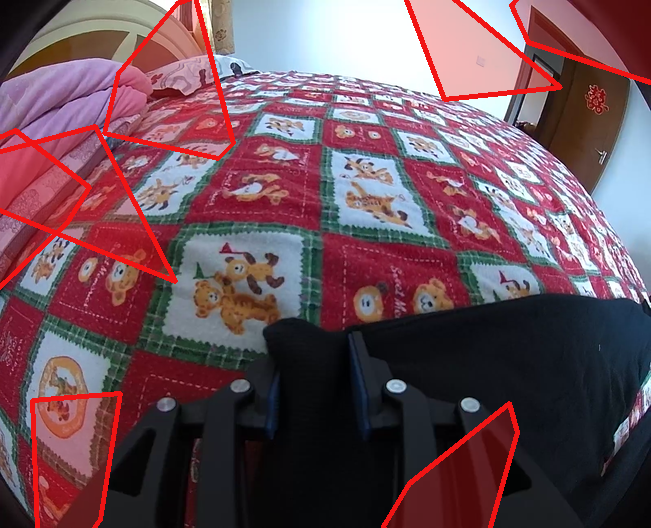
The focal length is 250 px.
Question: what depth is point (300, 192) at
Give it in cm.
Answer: 18

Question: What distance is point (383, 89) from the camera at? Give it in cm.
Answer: 67

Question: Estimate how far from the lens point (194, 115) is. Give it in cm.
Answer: 32

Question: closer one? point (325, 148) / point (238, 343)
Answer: point (238, 343)

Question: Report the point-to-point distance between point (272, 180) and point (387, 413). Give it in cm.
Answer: 19

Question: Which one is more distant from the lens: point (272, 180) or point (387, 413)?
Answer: point (272, 180)

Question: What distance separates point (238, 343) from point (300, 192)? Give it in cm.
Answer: 13

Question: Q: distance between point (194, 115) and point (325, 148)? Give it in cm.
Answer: 27

